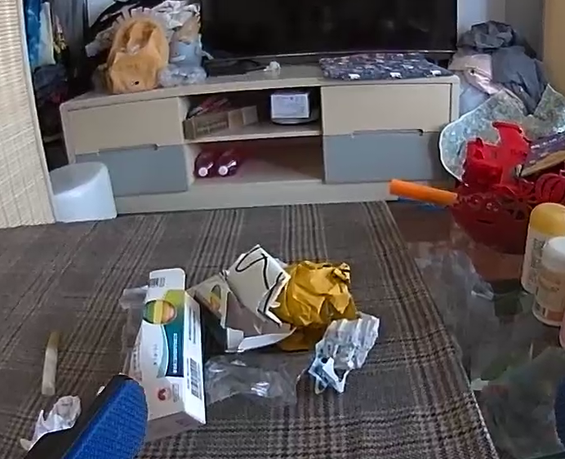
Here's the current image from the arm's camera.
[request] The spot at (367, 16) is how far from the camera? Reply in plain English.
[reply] The depth is 1949 millimetres.
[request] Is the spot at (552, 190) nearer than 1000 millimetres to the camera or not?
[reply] Yes.
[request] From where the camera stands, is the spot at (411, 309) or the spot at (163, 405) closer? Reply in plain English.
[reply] The spot at (163, 405) is nearer the lens.
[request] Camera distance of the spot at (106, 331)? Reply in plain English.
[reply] The camera is 530 millimetres from the spot at (106, 331).
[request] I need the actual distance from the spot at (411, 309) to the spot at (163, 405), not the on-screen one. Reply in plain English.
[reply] approx 286 millimetres
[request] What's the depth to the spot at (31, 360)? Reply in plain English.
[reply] It's 486 millimetres away.
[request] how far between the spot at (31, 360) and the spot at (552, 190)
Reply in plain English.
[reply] 617 millimetres or so.
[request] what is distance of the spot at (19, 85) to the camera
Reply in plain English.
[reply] I'd say 1275 millimetres.
